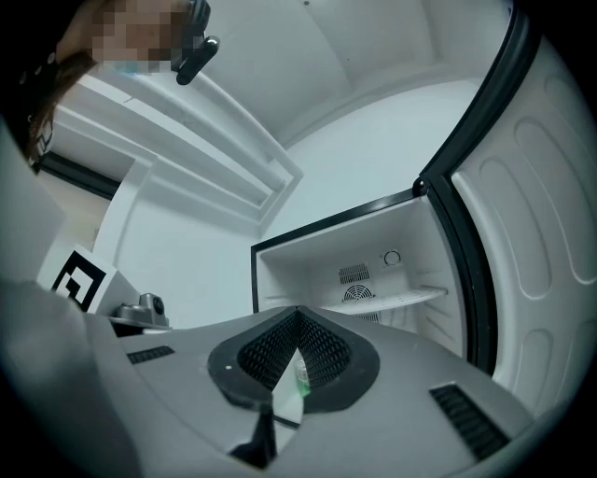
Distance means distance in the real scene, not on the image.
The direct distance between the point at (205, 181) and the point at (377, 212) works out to 1197 mm.
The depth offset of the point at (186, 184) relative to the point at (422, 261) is 528 mm.
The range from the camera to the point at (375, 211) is 232 mm.
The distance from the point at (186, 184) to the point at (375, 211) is 1122 mm.
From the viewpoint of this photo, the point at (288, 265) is 441 mm away.
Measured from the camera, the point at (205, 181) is 951 mm away.
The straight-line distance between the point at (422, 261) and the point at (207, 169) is 1346 mm.
